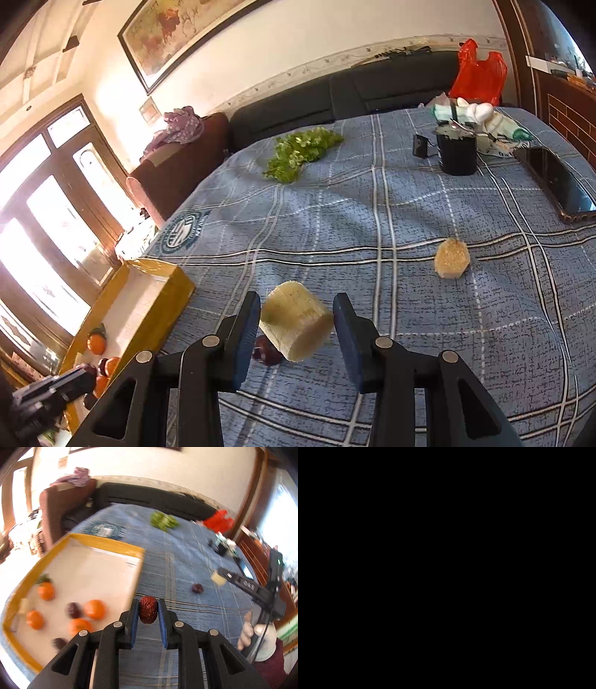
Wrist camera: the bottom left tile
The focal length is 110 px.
Could you work out the distance between the yellow tray located at (111,545) and the red date located at (148,612)? Give it in cm. A rough figure will do. Don't use digits. twenty-two centimetres
please estimate depth for the point at (240,545)
Give it in cm. A rough figure will do. Don't use digits. one hundred seven centimetres
Range to the red date located at (148,612)? Give it in cm. A rough figure will do. Don't use digits. ten centimetres
I need the depth offset of the yellow tray located at (111,545) relative to the point at (214,642), please. Give it in cm. A rough figure will do. Don't use digits. twenty-two centimetres
What's the camera depth reading for the point at (217,518)? Give it in cm. A rough figure will do. Don't use digits. ninety-six centimetres
